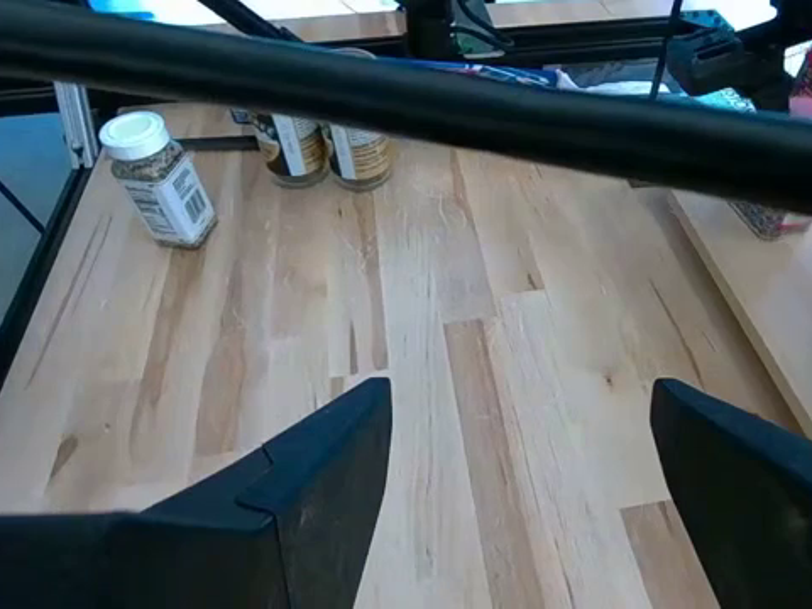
> Before I pick it up, is the white-lidded spice jar located at (x=153, y=170) wider than 30 millimetres? Reply YES or NO.
YES
